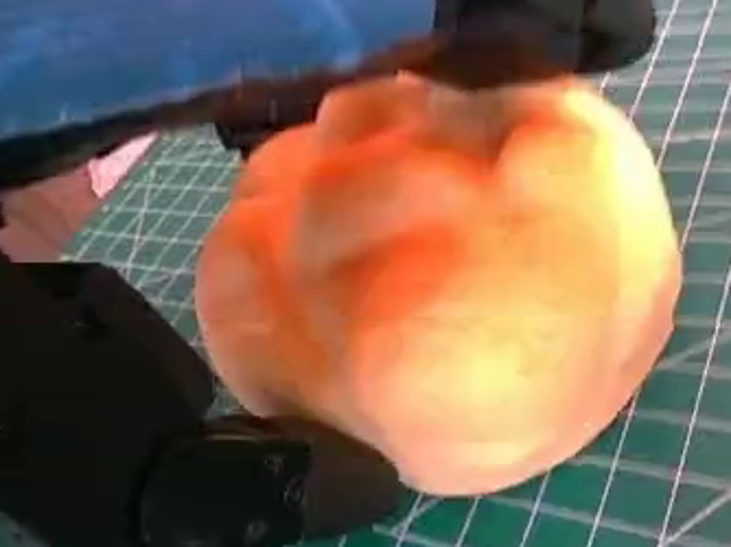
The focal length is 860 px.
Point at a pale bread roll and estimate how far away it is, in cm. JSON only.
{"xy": [438, 270], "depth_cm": 11.6}
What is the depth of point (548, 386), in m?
0.118
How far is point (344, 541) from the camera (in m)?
0.137
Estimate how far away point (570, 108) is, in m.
0.119
